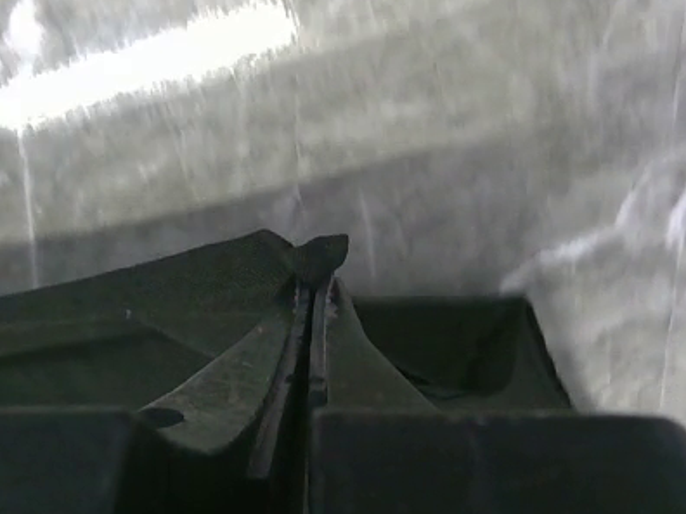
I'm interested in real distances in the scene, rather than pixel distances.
the point at 359,419 distance from the point at 239,371 - 61 millimeters
the point at 563,125 camera distance - 202 millimeters
Euclidean distance the point at 499,4 to the point at 141,0 - 111 millimeters
point-to-point distance the point at 582,77–the point at 633,9 - 23 millimeters
distance from camera to the point at 239,371 - 94 millimeters
distance from camera to the point at 499,4 - 193 millimeters
camera proximity the point at 582,77 vs the point at 359,419 - the point at 359,419
